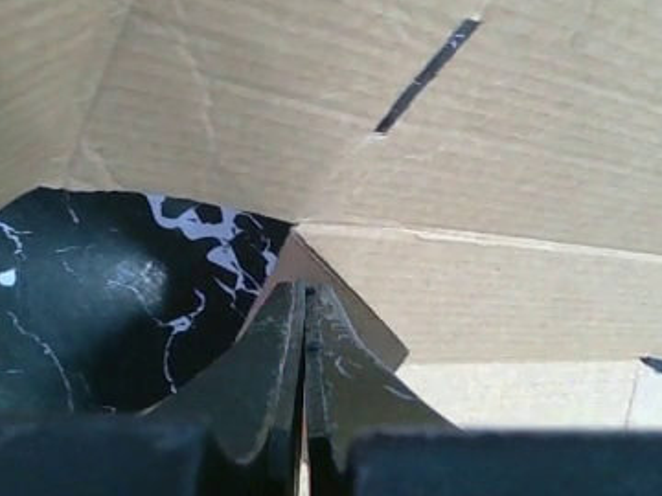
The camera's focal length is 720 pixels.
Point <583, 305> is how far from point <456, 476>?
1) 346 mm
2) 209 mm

2)

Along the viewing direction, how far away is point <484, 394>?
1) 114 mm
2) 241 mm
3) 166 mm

2)

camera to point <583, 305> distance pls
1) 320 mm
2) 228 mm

2)

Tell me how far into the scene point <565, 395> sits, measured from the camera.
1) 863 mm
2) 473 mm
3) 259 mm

3)

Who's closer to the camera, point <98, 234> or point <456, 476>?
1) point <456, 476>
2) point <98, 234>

1)

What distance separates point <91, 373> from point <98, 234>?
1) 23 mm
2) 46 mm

2)

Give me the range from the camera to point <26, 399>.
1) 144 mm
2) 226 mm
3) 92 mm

2)

